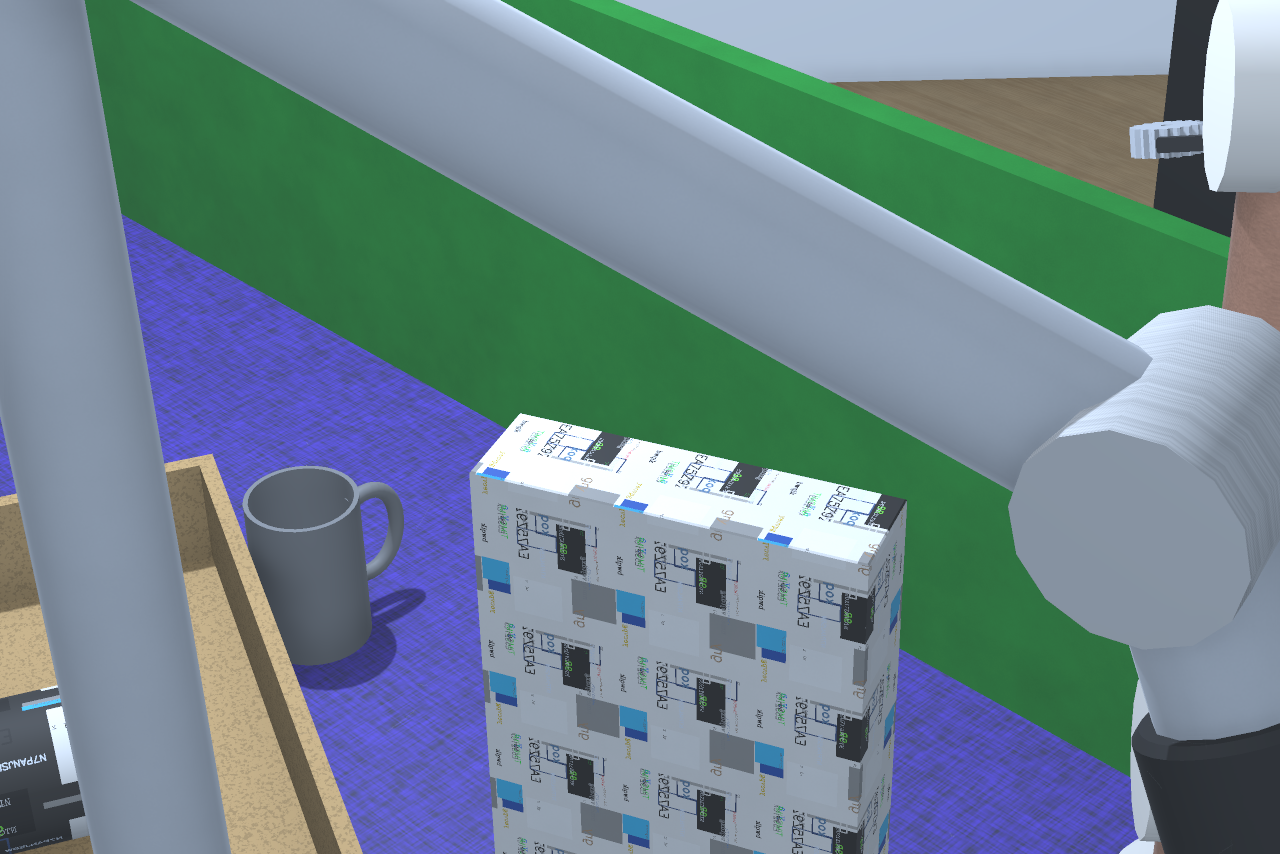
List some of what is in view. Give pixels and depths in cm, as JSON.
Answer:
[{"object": "mug", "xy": [317, 559], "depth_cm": 141.5}]

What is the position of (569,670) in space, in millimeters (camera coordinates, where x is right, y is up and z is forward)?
(-34, -116, 1147)

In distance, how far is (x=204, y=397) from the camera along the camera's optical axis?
1712mm

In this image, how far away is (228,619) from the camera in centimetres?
149.1

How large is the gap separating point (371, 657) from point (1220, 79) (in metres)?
0.675

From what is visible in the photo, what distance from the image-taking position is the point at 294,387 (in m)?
1.721

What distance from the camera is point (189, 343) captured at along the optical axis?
177.5 cm

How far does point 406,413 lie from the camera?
169.0cm

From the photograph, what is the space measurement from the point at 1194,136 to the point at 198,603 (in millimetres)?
676

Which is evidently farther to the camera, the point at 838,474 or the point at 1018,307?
the point at 838,474

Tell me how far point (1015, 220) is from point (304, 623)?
0.483 metres

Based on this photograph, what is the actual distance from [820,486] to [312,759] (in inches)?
13.64

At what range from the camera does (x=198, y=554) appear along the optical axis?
154.1 cm

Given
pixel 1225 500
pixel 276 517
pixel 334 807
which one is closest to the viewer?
pixel 1225 500

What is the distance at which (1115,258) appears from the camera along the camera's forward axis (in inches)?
52.38

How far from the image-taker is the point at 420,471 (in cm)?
162.9

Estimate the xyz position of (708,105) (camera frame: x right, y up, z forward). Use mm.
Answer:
(43, 204, 1520)

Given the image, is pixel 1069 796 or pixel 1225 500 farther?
pixel 1069 796
